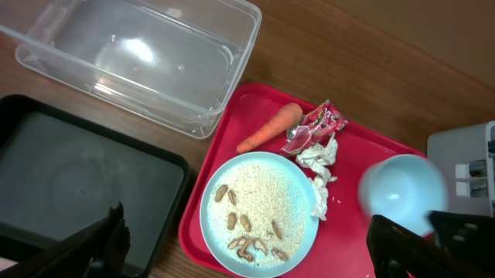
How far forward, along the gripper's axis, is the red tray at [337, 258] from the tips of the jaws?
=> Something like 20.8 centimetres.
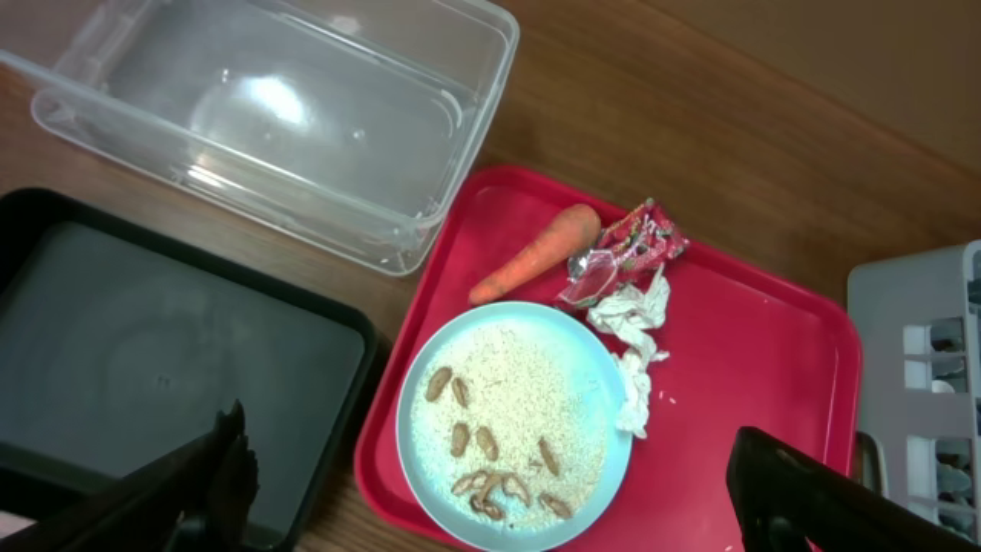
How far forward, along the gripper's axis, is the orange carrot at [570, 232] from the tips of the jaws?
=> Something like 31.6 centimetres.
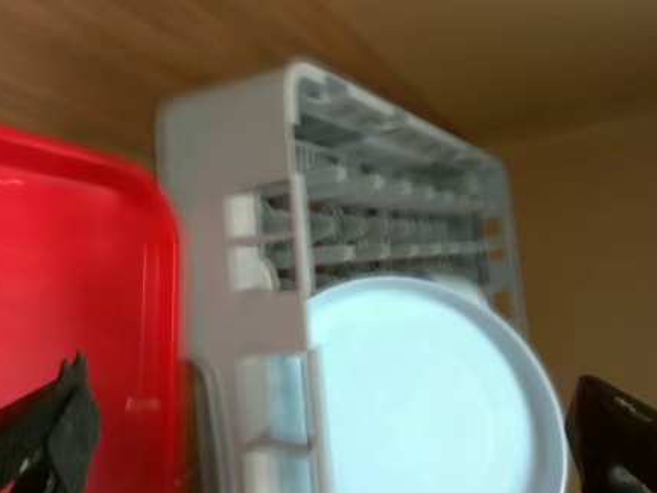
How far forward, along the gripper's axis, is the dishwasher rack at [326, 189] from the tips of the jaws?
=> Something like 29.8 centimetres.
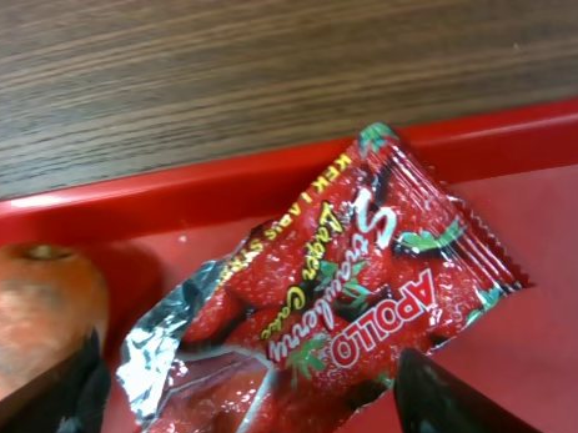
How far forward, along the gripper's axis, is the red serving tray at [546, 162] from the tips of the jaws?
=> Something like 3.1 centimetres.
